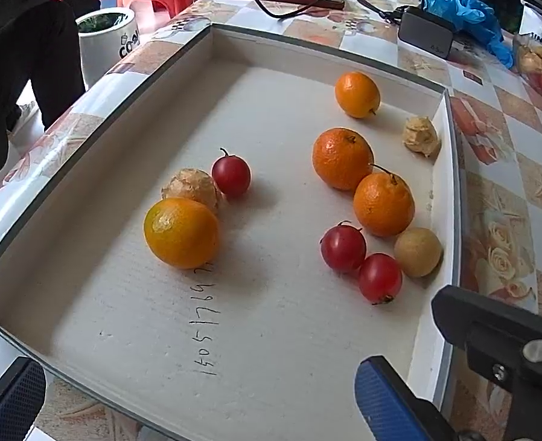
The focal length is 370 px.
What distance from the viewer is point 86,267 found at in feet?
0.577

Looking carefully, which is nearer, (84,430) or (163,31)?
(84,430)

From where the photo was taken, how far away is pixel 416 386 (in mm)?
149

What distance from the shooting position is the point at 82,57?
3.236ft

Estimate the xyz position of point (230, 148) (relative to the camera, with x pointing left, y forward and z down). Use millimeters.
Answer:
(26, 241, -47)

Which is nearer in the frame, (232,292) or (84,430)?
(84,430)

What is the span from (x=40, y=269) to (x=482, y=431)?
0.830 ft

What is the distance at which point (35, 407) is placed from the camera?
0.082m

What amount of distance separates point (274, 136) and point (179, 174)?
8.8 cm

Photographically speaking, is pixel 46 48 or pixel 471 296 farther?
pixel 46 48

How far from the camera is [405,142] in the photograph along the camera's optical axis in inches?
10.21

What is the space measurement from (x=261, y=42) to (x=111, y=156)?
16.7 cm

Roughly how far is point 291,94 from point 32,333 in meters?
0.249

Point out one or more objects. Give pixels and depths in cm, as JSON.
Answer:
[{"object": "yellow-brown round fruit", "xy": [417, 252], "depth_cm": 18.3}, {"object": "shallow white tray", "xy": [156, 114], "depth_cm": 25.2}]

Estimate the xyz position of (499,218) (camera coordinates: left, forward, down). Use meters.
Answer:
(-0.170, 0.236, -0.006)

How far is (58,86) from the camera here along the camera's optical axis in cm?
71.7

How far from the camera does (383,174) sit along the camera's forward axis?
198mm

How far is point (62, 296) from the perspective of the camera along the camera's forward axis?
0.164 metres
